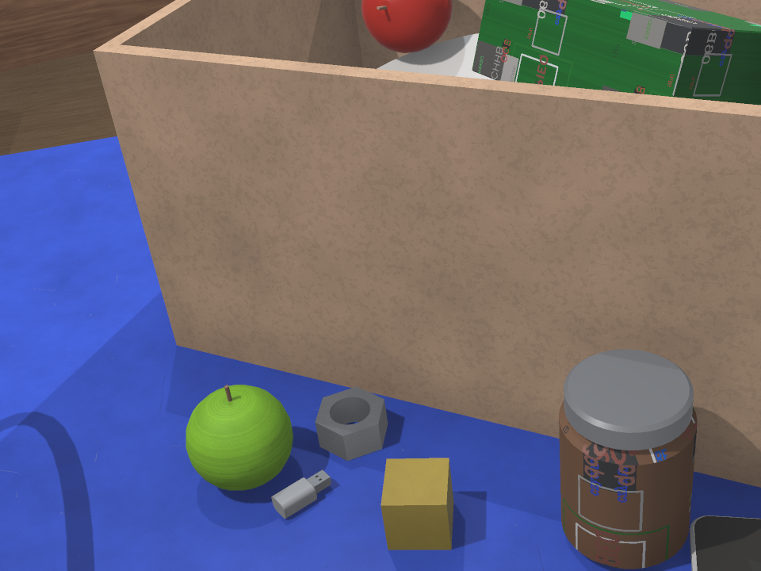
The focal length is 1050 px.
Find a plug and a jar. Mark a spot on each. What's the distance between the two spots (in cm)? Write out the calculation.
Plug: at (300, 494), depth: about 59.1 cm
Jar: at (627, 457), depth: about 48.9 cm
Difference in the image plane: about 16.5 cm
Depth difference = 59.1 - 48.9 = 10.2 cm
Straight-line distance = sqrt(difference in the image plane^2 + depth difference^2) = sqrt(16.5^2 + 10.2^2) = 19.4 cm
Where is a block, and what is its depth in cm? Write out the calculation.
Pixel: (418, 503)
Edge pixels: (416, 458), (417, 548)
Apparent size = sqrt((417 - 416)^2 + (548 - 458)^2) = 90 px
Physical size: about 4.8 cm
Distance from the camera = focal length * physical size / apparent size = 1050 * 4.8 / 90 = 56.0 cm
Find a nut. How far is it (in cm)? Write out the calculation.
Pixel: (347, 412)
Edge pixels: (317, 430), (386, 416)
Apparent size = sqrt((386 - 317)^2 + (430 - 416)^2) = 70 px
Physical size: about 4.2 cm
Distance from the camera = focal length * physical size / apparent size = 1050 * 4.2 / 70 = 63.0 cm
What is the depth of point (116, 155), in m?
1.001
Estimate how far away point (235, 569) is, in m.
0.565
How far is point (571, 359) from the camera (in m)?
0.581
